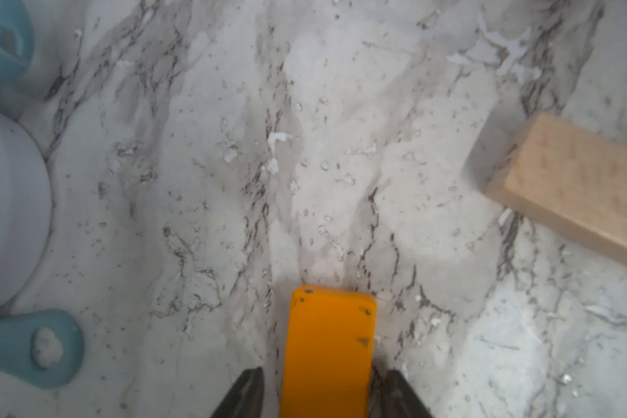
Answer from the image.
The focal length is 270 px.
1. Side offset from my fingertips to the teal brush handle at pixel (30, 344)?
12.6 cm to the left.
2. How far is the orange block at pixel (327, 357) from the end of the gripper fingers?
About 2.3 cm.
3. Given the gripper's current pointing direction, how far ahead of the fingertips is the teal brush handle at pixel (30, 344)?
About 2.3 cm.
